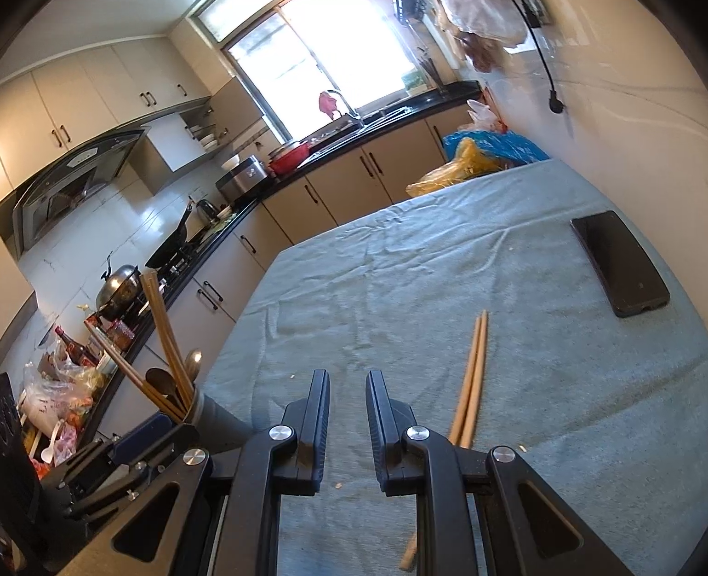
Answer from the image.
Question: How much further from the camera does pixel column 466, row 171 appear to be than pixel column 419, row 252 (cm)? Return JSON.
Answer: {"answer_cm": 36.8}

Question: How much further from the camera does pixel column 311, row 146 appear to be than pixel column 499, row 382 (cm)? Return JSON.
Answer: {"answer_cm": 169.3}

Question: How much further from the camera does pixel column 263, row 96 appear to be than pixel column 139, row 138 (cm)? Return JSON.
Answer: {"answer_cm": 73.1}

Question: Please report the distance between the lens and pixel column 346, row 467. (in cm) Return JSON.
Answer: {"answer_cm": 21.6}

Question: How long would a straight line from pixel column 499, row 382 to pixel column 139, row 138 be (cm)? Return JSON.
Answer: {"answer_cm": 177.3}

